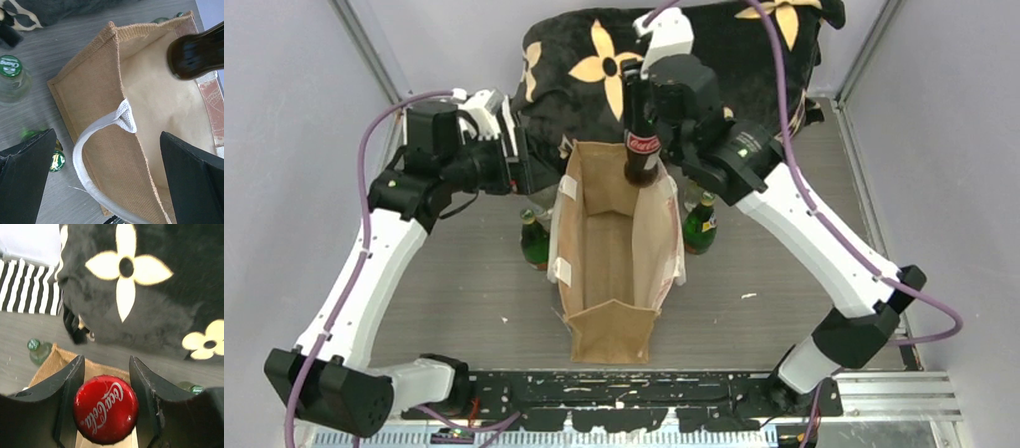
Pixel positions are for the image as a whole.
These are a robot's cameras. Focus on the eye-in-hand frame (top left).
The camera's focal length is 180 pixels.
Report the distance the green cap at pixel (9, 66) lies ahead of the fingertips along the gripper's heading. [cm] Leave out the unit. 9.3
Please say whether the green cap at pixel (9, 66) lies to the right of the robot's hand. Nope
